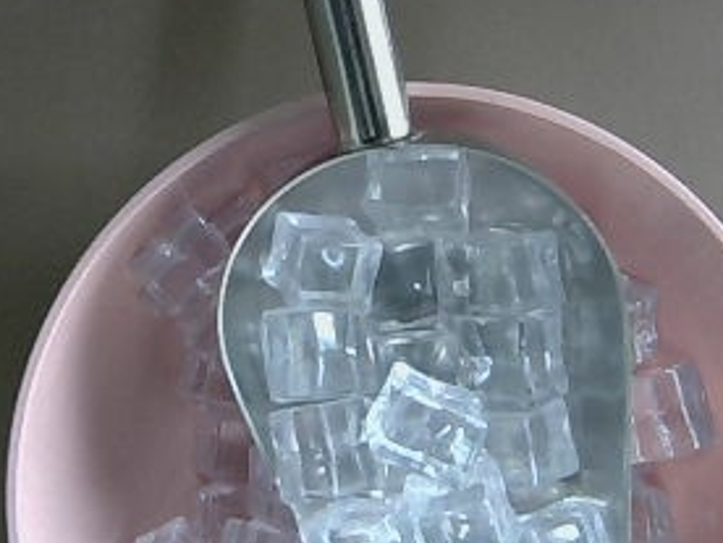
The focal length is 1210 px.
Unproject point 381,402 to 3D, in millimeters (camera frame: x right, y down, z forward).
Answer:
(5, 33, 305)

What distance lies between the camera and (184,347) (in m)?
0.361

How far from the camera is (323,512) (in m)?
0.311

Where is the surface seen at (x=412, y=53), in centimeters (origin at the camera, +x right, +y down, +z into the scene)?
(1.7, -7.1, 39.6)

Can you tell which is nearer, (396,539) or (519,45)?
(396,539)

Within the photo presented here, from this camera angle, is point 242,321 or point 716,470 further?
point 716,470

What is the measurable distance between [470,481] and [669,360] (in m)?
0.078

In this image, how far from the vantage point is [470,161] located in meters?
0.286

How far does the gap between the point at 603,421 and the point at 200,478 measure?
0.428ft

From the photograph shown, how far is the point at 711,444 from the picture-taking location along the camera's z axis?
0.343 meters

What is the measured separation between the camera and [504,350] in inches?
12.22

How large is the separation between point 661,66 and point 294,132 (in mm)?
155

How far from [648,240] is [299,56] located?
133mm

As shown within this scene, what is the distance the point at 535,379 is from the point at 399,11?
14.4cm

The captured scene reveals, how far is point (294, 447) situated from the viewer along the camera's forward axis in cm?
31.0

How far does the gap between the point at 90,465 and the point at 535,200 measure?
0.141 m

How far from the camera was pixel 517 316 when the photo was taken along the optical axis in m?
0.308

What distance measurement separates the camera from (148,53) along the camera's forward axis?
1.279ft

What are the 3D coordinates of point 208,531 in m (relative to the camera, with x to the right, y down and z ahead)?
(-0.045, 0.075, 0.355)

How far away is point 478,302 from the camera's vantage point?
0.308 metres

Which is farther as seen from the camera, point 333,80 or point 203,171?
point 203,171

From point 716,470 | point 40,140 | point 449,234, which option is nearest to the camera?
point 449,234

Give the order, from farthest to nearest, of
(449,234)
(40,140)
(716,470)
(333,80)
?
(40,140) → (716,470) → (449,234) → (333,80)
